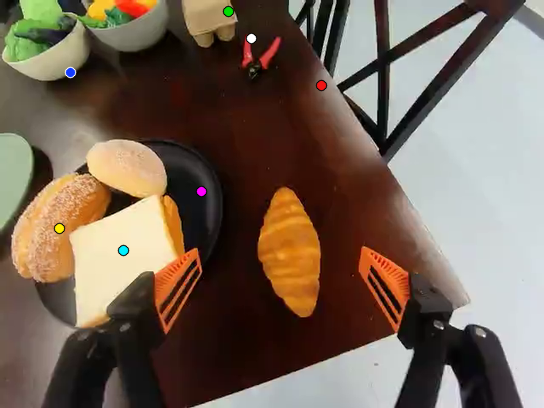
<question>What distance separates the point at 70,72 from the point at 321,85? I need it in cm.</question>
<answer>The point at 70,72 and the point at 321,85 are 52.4 cm apart.</answer>
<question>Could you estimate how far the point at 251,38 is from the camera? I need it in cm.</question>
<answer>The scene depth at the point at 251,38 is 42.2 cm.</answer>
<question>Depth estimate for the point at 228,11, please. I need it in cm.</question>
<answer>Looking through the camera, the point at 228,11 is about 37.7 cm away.</answer>
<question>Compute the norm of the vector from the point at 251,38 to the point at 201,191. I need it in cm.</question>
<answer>The distance of the point at 251,38 from the point at 201,191 is about 36.9 cm.</answer>
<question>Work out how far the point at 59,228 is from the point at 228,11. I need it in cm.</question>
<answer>The 3D distance between the point at 59,228 and the point at 228,11 comes to 45.5 cm.</answer>
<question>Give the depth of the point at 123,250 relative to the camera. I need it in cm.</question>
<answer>In this image, the depth of the point at 123,250 is roughly 21.4 cm.</answer>
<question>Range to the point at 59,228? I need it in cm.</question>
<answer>Measured from the camera, the point at 59,228 is 22.3 cm away.</answer>
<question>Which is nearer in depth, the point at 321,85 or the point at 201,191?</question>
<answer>Comparing the point at 321,85 and the point at 201,191, the smaller distance from the camera belongs to the point at 201,191.</answer>
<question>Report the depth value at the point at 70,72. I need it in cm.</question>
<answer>From where the picture was taken, the point at 70,72 is about 40.9 cm away.</answer>
